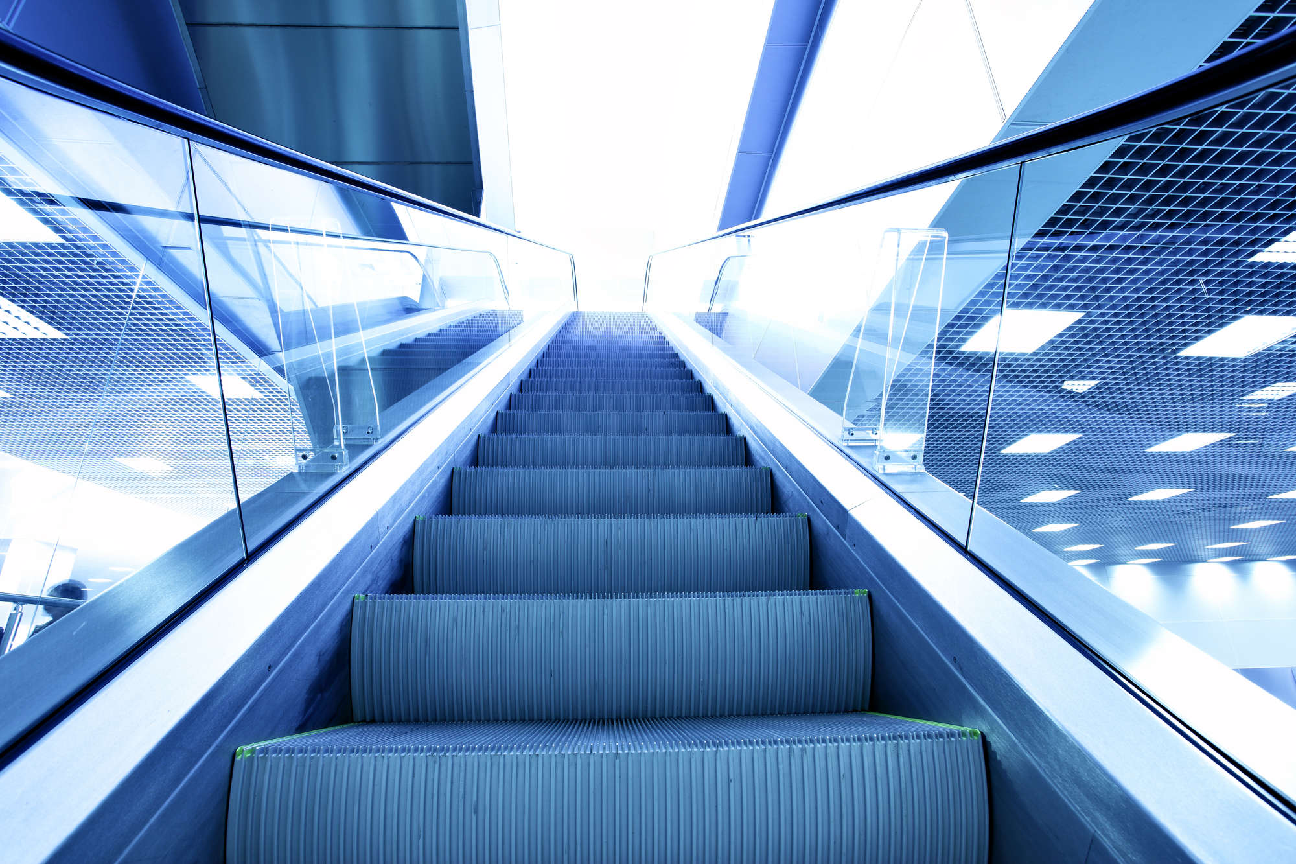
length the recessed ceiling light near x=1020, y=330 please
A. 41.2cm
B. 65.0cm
B. 65.0cm
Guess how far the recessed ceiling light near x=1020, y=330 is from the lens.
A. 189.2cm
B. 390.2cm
B. 390.2cm
